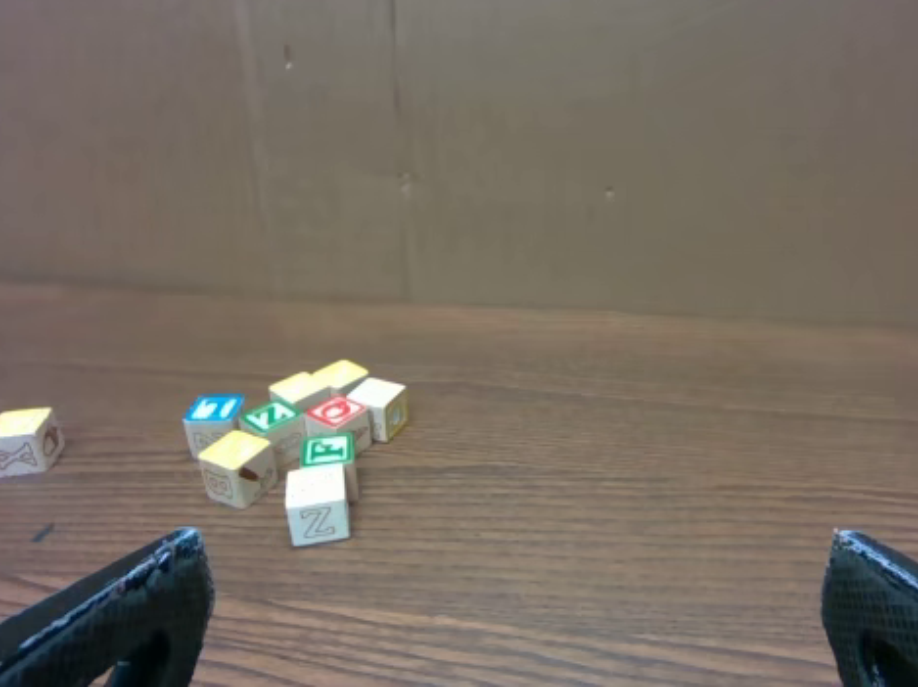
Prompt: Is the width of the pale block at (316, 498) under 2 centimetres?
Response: no

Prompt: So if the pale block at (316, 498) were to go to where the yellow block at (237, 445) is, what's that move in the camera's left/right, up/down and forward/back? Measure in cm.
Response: left by 6.0 centimetres, then up by 2.0 centimetres, then forward by 4.3 centimetres

